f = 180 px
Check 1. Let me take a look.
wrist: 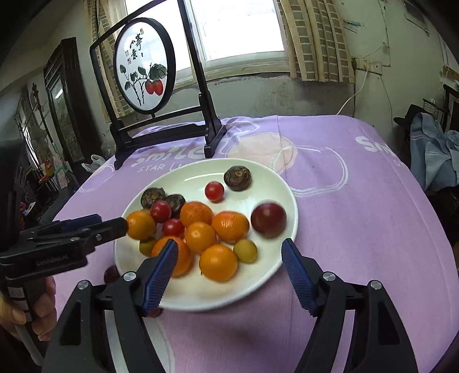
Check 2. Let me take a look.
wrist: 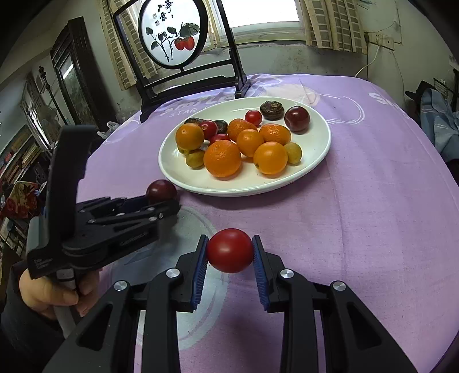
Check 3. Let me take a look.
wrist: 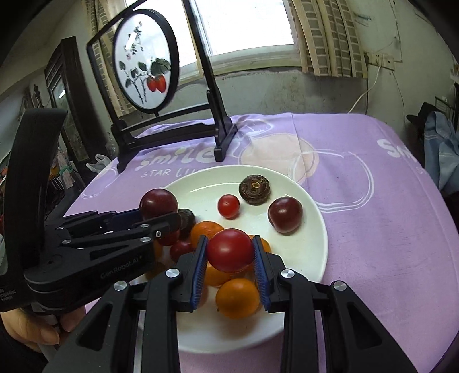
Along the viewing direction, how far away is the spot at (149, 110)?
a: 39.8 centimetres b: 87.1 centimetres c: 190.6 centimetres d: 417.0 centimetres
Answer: a: 39.8 centimetres
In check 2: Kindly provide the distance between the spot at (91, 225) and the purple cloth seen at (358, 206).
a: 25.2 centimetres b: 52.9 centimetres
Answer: a: 25.2 centimetres
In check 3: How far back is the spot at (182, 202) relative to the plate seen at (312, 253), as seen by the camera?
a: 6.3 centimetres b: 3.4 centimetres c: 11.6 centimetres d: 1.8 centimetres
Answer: c: 11.6 centimetres
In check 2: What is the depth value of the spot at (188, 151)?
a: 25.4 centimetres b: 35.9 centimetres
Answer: a: 25.4 centimetres
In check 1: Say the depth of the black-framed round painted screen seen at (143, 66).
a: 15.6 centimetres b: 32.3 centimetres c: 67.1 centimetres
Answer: b: 32.3 centimetres
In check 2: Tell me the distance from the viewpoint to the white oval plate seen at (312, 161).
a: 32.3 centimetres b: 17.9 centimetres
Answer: b: 17.9 centimetres
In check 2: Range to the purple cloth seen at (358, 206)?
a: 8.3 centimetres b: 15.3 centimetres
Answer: b: 15.3 centimetres
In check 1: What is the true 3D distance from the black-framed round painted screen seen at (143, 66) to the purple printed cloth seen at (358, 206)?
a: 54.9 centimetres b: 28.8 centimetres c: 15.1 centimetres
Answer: a: 54.9 centimetres
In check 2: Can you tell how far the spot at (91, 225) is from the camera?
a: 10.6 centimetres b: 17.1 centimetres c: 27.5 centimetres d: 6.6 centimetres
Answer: a: 10.6 centimetres
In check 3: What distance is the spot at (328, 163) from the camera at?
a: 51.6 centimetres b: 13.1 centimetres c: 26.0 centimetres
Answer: c: 26.0 centimetres
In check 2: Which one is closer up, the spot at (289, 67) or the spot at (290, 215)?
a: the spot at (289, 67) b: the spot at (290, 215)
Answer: b: the spot at (290, 215)
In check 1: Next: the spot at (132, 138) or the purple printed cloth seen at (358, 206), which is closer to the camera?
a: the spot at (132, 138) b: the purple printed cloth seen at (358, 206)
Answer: b: the purple printed cloth seen at (358, 206)
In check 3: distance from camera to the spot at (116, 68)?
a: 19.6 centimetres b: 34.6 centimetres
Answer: b: 34.6 centimetres
